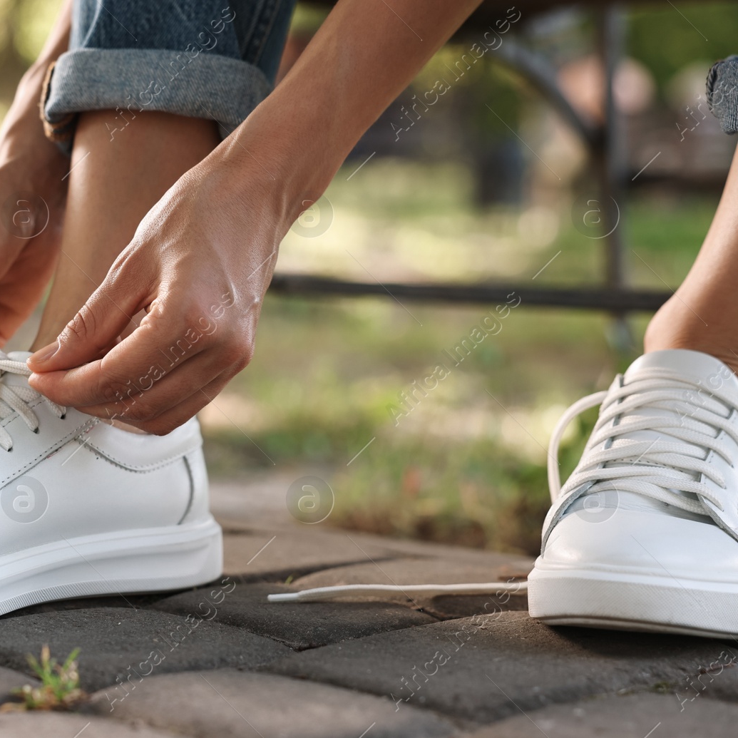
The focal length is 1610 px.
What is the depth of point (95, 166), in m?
0.912
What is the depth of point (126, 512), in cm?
88.3
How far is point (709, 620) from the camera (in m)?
0.758
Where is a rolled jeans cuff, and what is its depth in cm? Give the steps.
Position in the image: (148, 87)
Endpoints: (43, 91), (269, 85)
Size in pixels = √((269 - 43)² + (91 - 85)²) = 226 px
Physical size ≈ 12.7 cm
Depth = focal length × physical size / size in pixels = 1610 × 12.7 / 226 = 90.5 cm
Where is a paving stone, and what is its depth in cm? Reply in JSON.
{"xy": [114, 642], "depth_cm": 78.2}
